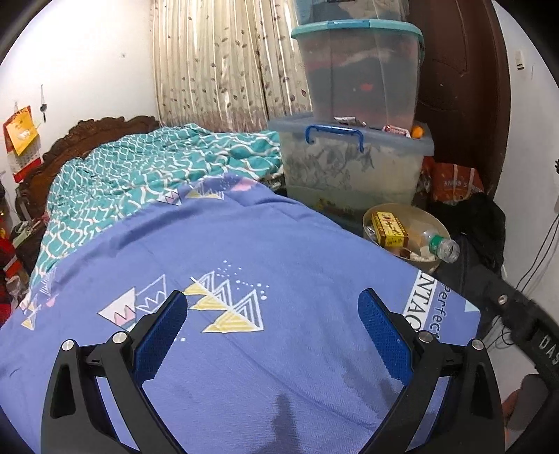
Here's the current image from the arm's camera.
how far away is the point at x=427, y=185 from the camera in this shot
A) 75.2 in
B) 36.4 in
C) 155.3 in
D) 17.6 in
B
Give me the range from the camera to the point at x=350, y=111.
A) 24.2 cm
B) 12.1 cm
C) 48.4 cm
C
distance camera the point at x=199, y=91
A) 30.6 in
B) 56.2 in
B
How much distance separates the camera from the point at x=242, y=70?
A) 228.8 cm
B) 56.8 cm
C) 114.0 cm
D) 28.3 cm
C
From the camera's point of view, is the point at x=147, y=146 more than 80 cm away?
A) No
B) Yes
B
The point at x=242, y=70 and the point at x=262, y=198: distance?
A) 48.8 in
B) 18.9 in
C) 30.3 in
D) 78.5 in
A
